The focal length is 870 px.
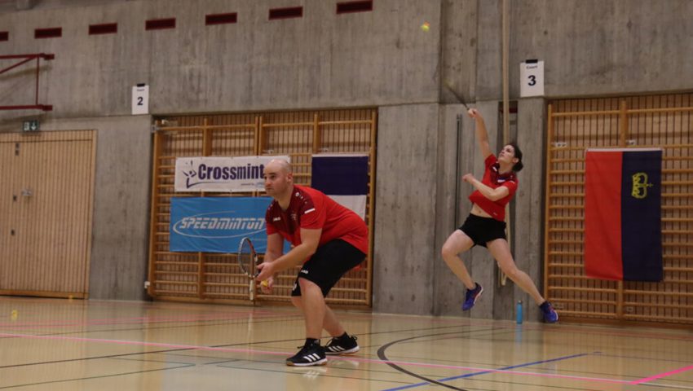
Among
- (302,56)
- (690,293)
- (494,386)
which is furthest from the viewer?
(302,56)

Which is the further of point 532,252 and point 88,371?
point 532,252

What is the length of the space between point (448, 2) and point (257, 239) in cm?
565

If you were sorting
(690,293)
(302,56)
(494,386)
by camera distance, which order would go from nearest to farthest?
(494,386)
(690,293)
(302,56)

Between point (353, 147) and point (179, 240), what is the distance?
408cm

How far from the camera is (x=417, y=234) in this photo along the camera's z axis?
15.2 m

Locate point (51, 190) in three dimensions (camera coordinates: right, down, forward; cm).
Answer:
(-628, -11, 1861)

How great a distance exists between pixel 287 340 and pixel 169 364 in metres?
2.65

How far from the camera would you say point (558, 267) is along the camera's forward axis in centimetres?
1441

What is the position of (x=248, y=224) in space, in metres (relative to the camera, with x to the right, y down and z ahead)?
(-1.88, 0.56, 16.77)

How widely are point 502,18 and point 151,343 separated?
28.9 feet

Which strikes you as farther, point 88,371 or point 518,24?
point 518,24

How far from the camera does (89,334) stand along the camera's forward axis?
30.5 feet

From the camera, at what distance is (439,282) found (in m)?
15.0

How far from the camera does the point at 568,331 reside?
12.2 meters

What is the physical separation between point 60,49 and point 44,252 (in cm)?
433

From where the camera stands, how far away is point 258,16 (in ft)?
55.4

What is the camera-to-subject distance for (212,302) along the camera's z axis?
17.2 meters

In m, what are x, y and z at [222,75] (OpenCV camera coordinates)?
(-2.43, -2.35, 17.09)

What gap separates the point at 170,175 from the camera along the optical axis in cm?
1772

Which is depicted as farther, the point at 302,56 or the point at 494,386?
the point at 302,56

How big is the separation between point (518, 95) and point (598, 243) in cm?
275

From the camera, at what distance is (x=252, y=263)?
7074mm
